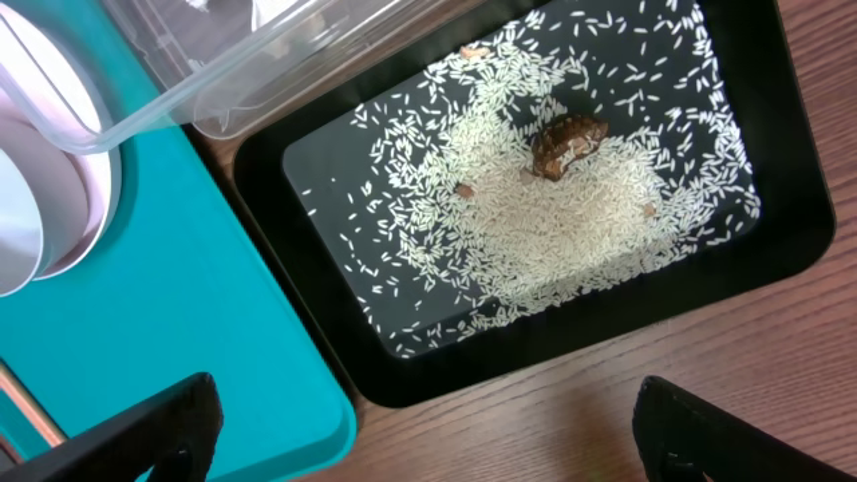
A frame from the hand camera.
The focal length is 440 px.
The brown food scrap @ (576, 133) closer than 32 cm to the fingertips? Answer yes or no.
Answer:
Yes.
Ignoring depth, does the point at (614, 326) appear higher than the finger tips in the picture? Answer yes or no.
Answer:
Yes.
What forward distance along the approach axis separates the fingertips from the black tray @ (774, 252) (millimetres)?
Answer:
141 mm.
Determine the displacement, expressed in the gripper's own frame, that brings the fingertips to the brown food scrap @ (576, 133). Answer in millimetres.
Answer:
Right: 77 mm, up: 28 mm, forward: 154 mm.
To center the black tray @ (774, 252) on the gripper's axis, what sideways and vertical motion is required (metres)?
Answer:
Right: 0.191 m, down: 0.033 m.
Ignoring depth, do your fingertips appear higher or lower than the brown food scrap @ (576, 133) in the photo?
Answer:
Lower.
